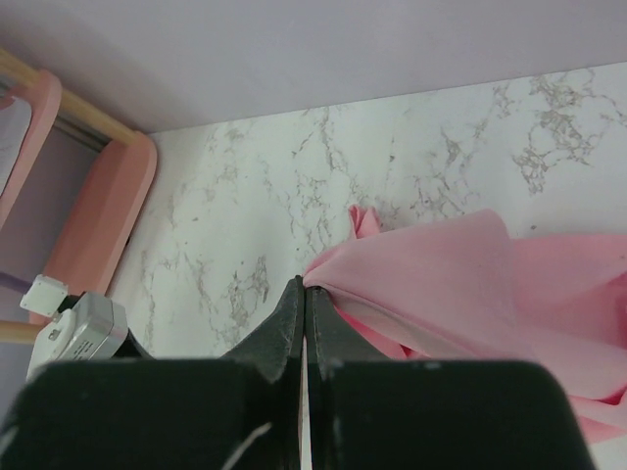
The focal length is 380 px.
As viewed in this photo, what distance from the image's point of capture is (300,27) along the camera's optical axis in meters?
0.406

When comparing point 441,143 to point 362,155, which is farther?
point 362,155

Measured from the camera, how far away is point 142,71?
538mm

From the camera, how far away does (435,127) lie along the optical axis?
43.8 centimetres

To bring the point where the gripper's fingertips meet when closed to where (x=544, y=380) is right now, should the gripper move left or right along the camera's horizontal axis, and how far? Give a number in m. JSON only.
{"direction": "right", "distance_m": 0.022}

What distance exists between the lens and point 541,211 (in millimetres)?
356

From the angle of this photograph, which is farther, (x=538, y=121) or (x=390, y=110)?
(x=390, y=110)

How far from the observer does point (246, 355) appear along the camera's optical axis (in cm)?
7.9

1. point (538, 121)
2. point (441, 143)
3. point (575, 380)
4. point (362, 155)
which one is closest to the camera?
point (575, 380)

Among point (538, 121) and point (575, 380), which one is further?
point (538, 121)

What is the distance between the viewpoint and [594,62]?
372mm

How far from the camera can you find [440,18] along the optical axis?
0.361 meters

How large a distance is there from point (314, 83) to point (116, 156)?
16.55 inches

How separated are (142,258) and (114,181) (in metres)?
0.165

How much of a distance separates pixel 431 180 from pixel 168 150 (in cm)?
47.0

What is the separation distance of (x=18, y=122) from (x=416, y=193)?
0.520 meters

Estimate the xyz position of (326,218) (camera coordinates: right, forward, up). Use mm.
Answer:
(18, 468, 21)

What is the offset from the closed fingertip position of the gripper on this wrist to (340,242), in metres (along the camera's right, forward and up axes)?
(0.035, 0.298, 0.013)

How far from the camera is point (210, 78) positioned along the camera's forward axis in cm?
52.4

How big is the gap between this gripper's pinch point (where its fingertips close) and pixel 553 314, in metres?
0.235

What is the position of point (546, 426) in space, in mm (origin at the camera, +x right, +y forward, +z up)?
(19, 30, -15)

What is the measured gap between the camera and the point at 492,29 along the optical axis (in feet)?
1.185

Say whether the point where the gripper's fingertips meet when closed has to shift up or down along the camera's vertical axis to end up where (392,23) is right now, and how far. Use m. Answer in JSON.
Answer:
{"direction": "up", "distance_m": 0.232}

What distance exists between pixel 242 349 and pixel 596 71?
0.454 metres

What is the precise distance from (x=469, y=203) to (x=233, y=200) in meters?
0.320

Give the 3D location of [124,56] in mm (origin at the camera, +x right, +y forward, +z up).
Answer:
(-252, 511, 242)

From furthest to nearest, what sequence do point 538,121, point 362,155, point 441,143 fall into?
point 362,155 > point 441,143 > point 538,121
